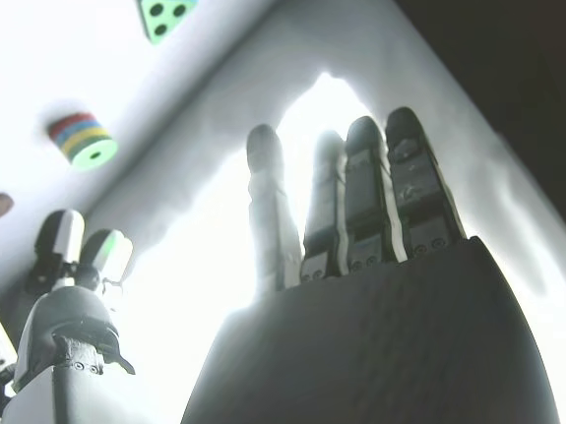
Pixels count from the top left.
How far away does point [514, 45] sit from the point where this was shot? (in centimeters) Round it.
30 cm
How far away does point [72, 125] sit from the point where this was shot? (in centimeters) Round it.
31 cm
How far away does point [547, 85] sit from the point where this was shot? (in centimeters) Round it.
30 cm
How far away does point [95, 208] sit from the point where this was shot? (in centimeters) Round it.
51 cm
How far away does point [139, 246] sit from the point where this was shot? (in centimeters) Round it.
48 cm
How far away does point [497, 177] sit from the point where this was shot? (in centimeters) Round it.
31 cm
